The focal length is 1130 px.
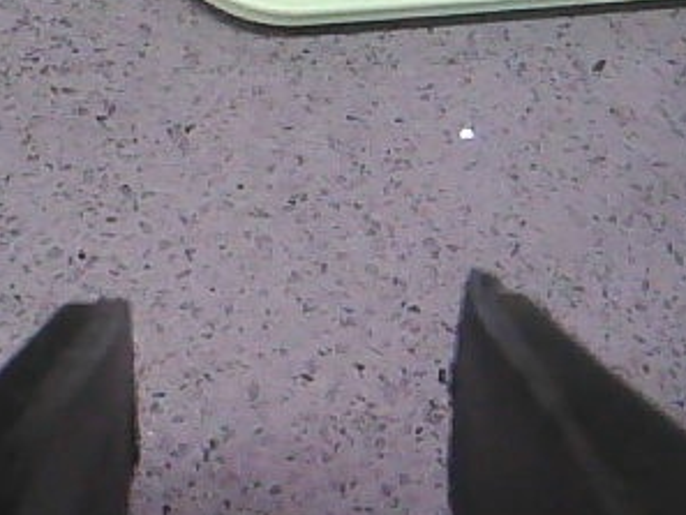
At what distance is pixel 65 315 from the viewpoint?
0.112 metres

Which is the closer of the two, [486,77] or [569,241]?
[569,241]

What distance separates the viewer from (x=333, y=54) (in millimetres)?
315

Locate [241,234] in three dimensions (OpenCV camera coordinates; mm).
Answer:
(-25, -6, 281)

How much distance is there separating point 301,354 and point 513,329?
0.165 metres

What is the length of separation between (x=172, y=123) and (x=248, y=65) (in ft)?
0.097

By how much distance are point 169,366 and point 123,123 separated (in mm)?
67

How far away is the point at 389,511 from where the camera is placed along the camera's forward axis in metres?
0.257

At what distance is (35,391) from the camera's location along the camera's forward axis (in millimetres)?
96

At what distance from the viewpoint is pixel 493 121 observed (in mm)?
316

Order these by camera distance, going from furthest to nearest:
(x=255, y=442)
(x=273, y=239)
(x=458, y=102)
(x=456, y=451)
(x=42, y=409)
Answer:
(x=458, y=102), (x=273, y=239), (x=255, y=442), (x=456, y=451), (x=42, y=409)

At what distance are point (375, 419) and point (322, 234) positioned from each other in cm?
4.8

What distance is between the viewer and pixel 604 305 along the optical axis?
0.295m

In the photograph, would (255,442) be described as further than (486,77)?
No

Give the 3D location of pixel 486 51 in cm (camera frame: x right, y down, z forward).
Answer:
(4.2, -6.0, 32.8)

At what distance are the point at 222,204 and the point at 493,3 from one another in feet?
0.331

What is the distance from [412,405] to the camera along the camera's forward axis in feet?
0.886

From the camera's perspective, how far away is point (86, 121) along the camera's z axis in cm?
28.6

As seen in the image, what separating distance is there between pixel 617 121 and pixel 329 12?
0.089 metres

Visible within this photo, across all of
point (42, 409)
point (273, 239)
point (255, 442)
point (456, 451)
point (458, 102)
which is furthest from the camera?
point (458, 102)

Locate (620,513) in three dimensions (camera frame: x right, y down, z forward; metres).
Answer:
(0.018, 0.017, 0.080)

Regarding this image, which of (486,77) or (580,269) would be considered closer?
(580,269)

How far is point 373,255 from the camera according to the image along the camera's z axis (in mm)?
287
